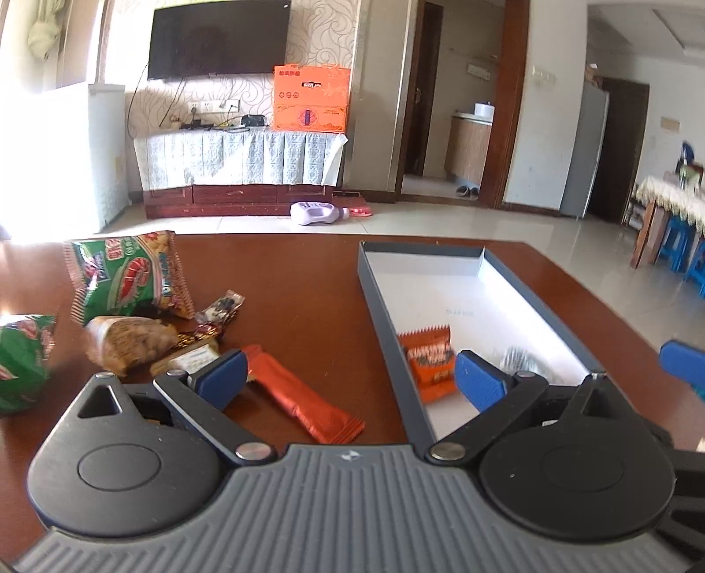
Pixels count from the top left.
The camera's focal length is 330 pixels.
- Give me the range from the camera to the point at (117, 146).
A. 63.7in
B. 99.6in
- A
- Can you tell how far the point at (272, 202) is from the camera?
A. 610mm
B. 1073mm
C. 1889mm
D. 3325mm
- C
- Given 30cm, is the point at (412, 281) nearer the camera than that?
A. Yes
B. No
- B
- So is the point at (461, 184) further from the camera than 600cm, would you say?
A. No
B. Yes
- A
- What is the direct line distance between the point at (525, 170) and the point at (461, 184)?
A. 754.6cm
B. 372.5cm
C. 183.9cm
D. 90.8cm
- D
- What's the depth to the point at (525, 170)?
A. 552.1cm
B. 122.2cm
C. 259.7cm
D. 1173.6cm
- C
